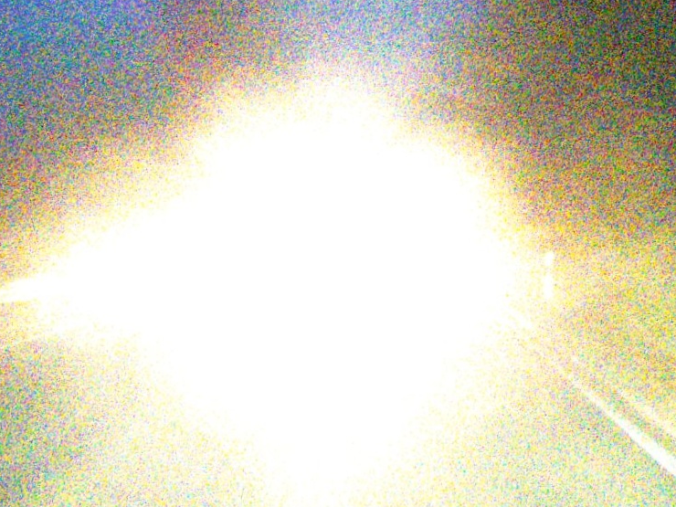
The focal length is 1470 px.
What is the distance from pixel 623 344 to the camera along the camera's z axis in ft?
57.5

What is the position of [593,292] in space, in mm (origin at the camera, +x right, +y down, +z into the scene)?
(4885, 709, 27976)

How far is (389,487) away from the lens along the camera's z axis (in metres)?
8.63

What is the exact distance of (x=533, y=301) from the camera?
27955 mm

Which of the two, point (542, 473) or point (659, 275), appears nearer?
point (542, 473)

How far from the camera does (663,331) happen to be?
64.9 ft

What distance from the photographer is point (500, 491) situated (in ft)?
28.3

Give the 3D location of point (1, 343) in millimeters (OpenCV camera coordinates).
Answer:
(-4437, 1130, 19747)

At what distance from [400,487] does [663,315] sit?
1207 centimetres

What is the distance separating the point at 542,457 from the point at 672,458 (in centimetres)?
88

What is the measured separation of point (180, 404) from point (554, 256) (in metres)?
15.8

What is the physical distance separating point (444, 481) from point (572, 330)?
11.2m

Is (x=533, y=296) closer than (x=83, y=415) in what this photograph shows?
No

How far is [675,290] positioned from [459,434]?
37.7 ft

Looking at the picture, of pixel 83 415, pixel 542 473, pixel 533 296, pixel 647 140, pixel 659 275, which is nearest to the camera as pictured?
pixel 542 473

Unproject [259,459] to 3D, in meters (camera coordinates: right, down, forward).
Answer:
(-0.52, 1.32, 9.99)

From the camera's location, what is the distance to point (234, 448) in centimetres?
1022

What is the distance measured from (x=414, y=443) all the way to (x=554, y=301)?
17418 millimetres

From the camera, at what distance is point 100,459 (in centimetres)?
990

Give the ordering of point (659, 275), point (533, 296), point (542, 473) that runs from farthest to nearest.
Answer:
1. point (533, 296)
2. point (659, 275)
3. point (542, 473)

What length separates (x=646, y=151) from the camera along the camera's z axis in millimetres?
41948

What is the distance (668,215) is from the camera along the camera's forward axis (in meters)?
38.7

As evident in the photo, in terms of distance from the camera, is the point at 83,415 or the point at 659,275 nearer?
the point at 83,415
